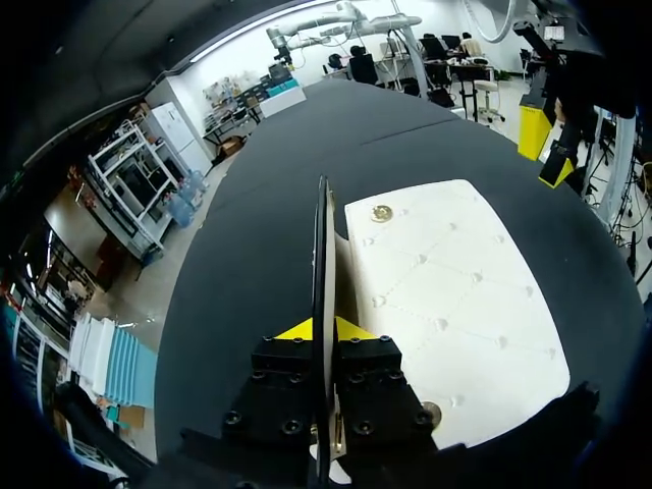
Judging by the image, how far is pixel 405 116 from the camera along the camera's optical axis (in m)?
0.45

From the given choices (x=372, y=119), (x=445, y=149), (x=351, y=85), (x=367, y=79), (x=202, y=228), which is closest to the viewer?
(x=445, y=149)

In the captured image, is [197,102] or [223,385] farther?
[197,102]

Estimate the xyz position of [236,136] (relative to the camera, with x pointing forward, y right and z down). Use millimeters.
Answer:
(4395, -2125, -2536)

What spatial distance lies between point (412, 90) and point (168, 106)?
15.933ft

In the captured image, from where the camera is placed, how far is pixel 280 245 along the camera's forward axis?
294mm

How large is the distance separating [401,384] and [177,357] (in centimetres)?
31.1

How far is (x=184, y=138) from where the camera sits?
3.57 m

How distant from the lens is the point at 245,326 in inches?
8.84

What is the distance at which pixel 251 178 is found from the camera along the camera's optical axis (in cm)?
51.4

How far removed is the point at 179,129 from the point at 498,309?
5.30 metres

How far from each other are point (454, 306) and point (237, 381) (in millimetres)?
213

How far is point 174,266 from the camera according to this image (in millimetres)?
2098

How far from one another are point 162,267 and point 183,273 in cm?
268.5

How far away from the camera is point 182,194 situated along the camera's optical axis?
2.64 meters

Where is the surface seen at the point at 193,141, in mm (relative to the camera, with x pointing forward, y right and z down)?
(3825, -3013, -2295)

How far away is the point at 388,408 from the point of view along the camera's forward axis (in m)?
0.05

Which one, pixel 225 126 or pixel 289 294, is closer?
pixel 289 294

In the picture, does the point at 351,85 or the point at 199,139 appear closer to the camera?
the point at 351,85

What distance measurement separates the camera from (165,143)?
3.02 metres

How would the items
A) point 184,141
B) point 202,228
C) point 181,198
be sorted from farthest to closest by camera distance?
point 184,141, point 181,198, point 202,228

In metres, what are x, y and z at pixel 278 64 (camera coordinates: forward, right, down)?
(3.500, -1.049, -3.942)

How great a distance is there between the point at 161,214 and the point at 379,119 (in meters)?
4.00
